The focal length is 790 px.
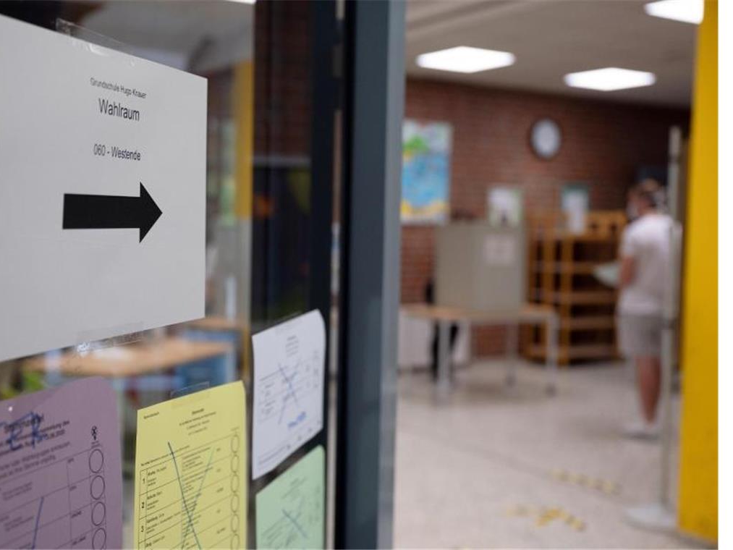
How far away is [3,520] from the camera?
0.63m

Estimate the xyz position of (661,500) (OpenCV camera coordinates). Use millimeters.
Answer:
(1366, 1046, 3692)

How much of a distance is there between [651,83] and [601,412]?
3.64 m

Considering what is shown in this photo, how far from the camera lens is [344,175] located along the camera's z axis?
54.9 inches

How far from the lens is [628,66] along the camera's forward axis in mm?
2312

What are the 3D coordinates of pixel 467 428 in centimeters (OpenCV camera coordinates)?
(70, 107, 553)

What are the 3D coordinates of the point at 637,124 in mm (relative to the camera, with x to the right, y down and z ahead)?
(3191, -1771, 9382)

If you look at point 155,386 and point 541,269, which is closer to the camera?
point 155,386

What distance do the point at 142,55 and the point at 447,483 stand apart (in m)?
3.80

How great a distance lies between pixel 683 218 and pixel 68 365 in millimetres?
3649

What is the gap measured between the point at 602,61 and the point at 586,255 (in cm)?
670

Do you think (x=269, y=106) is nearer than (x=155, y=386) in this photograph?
Yes

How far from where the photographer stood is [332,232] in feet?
4.74

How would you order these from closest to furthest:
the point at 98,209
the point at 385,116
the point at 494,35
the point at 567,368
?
the point at 98,209 < the point at 385,116 < the point at 494,35 < the point at 567,368

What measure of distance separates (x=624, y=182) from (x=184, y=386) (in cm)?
949

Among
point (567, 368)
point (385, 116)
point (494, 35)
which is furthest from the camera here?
point (567, 368)

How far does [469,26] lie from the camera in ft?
10.7

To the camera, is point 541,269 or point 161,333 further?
point 541,269

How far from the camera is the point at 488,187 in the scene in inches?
345

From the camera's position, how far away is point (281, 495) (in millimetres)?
1216

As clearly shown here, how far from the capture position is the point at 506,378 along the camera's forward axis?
24.7 feet

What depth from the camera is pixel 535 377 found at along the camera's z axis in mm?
7704

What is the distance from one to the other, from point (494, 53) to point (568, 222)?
5995mm
